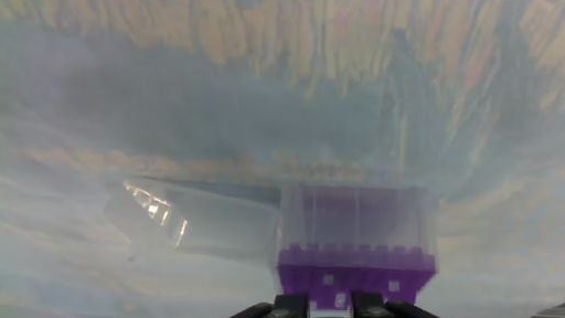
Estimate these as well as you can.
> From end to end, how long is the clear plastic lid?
Around 3.1 in
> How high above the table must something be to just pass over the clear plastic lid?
Around 1.5 in
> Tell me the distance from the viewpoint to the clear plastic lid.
Around 10.3 in
